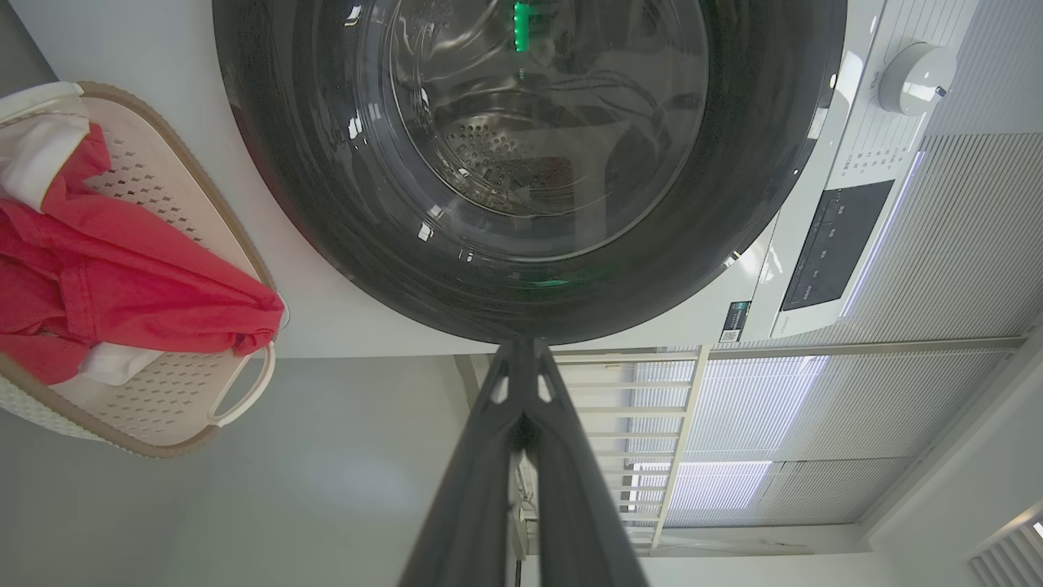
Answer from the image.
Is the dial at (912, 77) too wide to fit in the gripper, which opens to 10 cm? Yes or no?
No
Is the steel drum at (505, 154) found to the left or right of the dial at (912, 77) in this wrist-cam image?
Left
